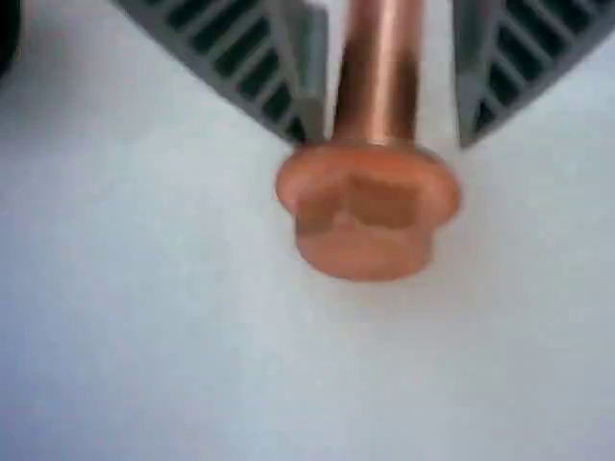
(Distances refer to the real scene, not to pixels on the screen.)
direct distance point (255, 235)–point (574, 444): 14.6 centimetres
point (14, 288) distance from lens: 14.0 centimetres
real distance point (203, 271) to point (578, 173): 10.9 centimetres
